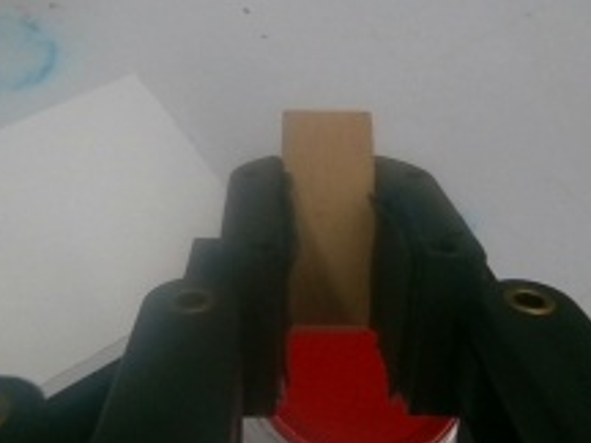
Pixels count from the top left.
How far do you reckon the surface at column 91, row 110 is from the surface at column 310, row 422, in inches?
6 inches.
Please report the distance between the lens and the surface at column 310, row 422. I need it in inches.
7 inches.
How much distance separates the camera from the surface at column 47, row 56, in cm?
25 centimetres.
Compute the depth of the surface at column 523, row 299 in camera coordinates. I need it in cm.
7 centimetres.
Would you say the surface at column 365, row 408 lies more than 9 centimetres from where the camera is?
Yes.
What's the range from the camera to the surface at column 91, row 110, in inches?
10 inches.
